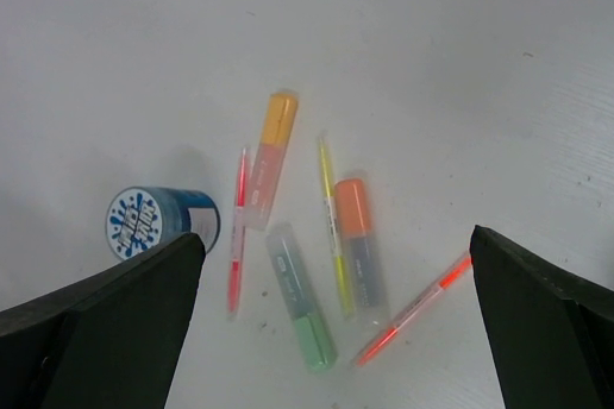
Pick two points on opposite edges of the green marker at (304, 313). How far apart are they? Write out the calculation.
Real size ≈ 12.4 cm
Opposite edges: (273, 227), (325, 370)
Size in pixels = sqrt((325 - 273)^2 + (370 - 227)^2) = 152 px
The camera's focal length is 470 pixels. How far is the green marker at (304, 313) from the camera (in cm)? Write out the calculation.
Distance from the camera = focal length * real size / size in pixels = 470 * 12.4 / 152 = 38.3 cm
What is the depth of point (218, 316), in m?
0.420
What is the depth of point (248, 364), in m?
0.406
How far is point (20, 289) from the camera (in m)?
0.511
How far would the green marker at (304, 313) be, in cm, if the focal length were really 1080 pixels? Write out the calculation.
Distance from the camera = focal length * real size / size in pixels = 1080 * 12.4 / 152 = 88.1 cm
